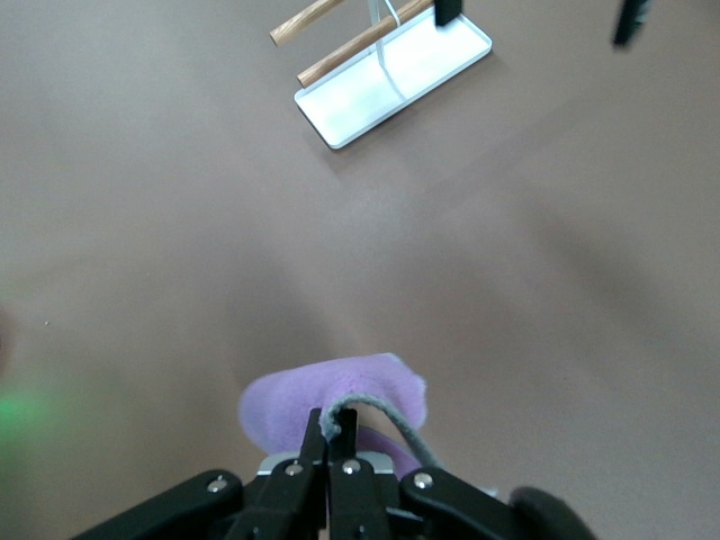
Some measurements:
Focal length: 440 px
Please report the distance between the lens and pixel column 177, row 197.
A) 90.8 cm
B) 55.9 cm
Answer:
B
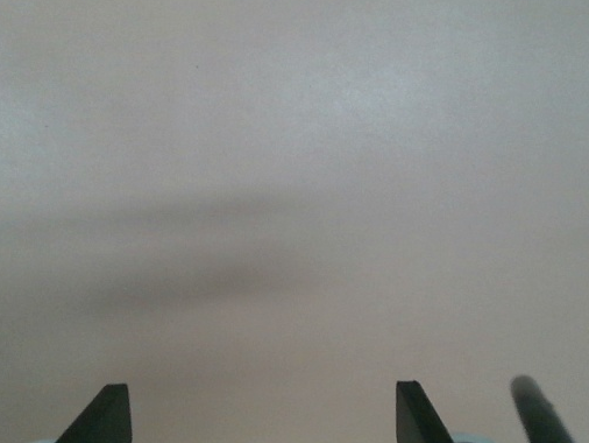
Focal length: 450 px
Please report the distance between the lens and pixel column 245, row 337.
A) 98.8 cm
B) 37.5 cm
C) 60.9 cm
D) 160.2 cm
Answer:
C
